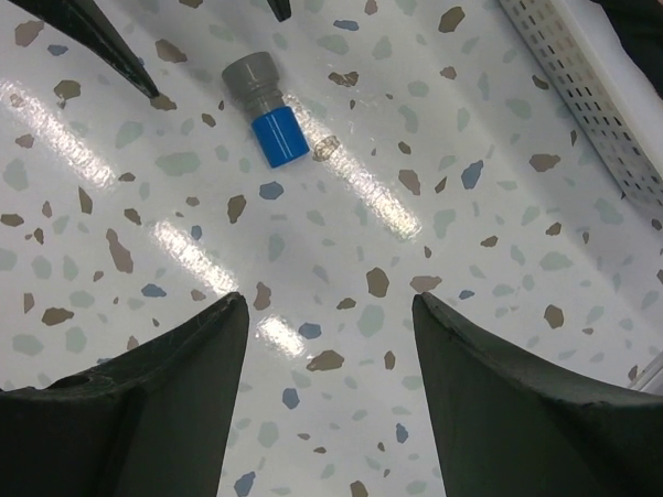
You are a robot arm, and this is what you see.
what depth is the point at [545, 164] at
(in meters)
0.305 m, roughly.

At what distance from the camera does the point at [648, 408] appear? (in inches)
Depth: 1.6 in.

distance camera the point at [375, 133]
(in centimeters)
That's 29.2 cm.

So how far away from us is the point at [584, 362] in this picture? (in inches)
Close to 12.9 in.

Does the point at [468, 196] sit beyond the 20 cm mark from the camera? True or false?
true

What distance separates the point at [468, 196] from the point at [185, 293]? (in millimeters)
Somewhere around 206 mm.

